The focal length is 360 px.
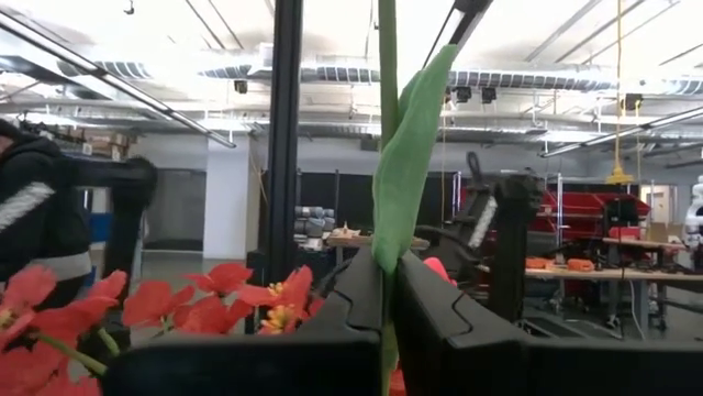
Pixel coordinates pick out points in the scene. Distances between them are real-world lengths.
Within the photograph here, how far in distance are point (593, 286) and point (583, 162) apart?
1858 mm

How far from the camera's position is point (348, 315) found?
0.211 ft

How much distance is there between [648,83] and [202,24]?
4673 millimetres

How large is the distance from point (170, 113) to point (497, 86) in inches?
156.05

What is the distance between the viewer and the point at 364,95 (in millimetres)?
4525

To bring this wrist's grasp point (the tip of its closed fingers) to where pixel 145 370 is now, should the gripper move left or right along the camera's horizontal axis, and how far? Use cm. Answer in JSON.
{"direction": "left", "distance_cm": 3.1}

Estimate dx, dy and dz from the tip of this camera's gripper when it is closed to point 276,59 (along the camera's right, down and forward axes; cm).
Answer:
(-12.6, -22.9, 42.4)

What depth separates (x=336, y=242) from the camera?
257.7cm

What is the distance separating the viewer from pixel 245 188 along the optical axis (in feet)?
16.07

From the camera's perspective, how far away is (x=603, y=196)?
3971mm

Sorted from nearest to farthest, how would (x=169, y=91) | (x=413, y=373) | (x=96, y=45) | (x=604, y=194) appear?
(x=413, y=373), (x=96, y=45), (x=604, y=194), (x=169, y=91)

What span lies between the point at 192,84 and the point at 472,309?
4.80 metres

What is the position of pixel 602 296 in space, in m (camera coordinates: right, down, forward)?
(2.629, 1.014, 3.699)

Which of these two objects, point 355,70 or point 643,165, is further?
point 643,165

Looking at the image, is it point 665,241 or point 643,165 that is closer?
point 665,241

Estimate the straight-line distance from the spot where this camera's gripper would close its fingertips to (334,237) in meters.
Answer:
2.53

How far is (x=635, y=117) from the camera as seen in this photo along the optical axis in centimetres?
438.2

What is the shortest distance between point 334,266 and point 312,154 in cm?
233.5

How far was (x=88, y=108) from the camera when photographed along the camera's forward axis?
14.644 feet

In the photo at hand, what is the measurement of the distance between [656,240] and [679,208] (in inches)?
65.79

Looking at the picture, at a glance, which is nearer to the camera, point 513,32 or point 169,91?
point 513,32

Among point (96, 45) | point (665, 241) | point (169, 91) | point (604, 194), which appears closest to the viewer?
point (665, 241)

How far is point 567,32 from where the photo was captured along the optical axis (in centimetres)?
342.5

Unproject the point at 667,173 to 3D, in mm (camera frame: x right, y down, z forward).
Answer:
(4057, -345, 4529)

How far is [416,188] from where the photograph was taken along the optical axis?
9.8 centimetres

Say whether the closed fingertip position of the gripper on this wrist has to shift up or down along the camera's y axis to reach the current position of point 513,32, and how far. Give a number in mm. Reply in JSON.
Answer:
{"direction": "up", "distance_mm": 1650}

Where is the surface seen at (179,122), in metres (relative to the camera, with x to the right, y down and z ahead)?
(-2.352, -1.049, 4.788)
